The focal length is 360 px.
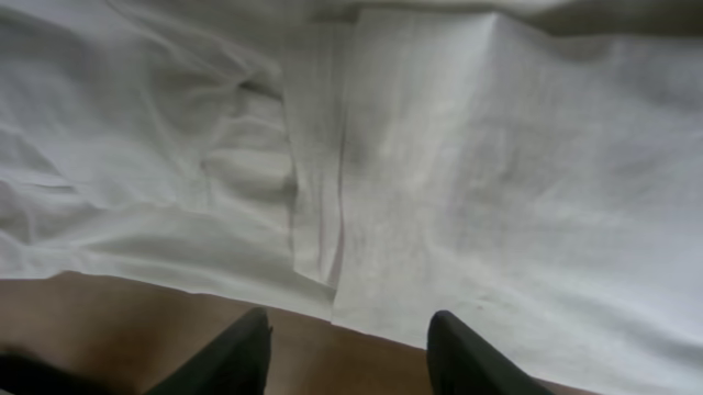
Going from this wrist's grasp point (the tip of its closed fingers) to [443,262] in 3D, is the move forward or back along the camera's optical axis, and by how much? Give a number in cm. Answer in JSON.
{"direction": "forward", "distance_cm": 8.2}

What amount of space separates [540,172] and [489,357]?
105 mm

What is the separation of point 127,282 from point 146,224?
65 mm

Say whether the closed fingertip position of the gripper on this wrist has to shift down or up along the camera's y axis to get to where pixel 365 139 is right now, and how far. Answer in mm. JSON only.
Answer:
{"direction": "up", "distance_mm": 61}

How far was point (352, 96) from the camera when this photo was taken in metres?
0.162

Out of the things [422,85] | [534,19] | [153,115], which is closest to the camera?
[534,19]

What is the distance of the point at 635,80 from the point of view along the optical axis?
0.414ft

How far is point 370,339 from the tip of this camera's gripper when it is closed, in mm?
127

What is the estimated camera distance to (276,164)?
0.618 feet

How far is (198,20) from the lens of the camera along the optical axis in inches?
6.81

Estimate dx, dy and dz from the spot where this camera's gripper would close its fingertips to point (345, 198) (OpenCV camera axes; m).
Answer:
(-0.001, -0.034, 0.087)

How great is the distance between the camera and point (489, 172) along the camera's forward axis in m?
0.154

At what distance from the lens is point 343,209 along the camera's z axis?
0.606ft

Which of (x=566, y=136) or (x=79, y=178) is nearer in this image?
(x=566, y=136)

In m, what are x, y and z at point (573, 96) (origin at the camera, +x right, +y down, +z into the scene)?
(0.085, -0.038, 0.134)

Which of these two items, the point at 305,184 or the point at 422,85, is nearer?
the point at 422,85

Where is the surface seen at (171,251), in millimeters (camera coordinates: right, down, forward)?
(-120, 38, 241)

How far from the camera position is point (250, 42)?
0.552 feet

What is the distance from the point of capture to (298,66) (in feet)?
0.542

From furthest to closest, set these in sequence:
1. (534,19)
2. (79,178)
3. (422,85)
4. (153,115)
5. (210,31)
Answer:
(79,178)
(153,115)
(210,31)
(422,85)
(534,19)

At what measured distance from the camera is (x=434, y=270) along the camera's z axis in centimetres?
18.0

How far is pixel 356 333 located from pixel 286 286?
0.166ft

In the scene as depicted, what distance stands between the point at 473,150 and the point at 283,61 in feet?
0.314

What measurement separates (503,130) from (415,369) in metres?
0.145

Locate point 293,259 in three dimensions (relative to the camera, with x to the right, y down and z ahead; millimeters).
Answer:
(-32, 37, 208)

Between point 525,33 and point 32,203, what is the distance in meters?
0.350
